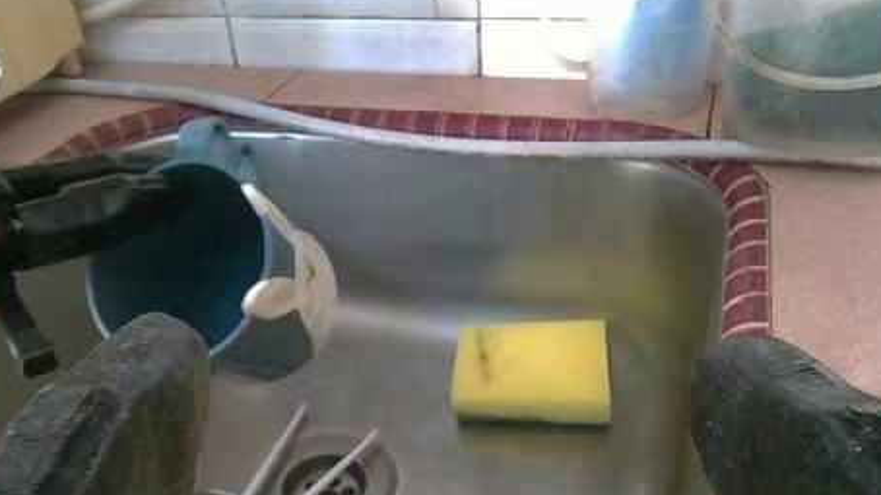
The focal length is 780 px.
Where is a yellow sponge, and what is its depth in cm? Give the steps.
Pixel: (521, 371)
Opposite edges: (455, 372), (608, 372)
Span in pixels = 608 - 455 = 153 px
Physical span ≈ 9.3 cm
Distance = focal length × physical span / span in pixels = 780 × 9.3 / 153 = 47.4 cm
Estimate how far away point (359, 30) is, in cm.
54.4
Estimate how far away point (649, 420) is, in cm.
44.3
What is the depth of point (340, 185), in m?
0.511
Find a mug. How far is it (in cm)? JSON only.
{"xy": [270, 297], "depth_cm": 27.2}
